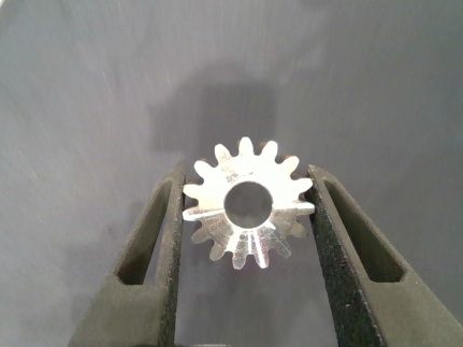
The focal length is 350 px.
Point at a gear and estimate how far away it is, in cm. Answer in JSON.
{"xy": [248, 167], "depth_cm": 10.2}
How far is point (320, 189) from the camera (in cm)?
10.2
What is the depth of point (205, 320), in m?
0.198
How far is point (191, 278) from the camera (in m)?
0.192
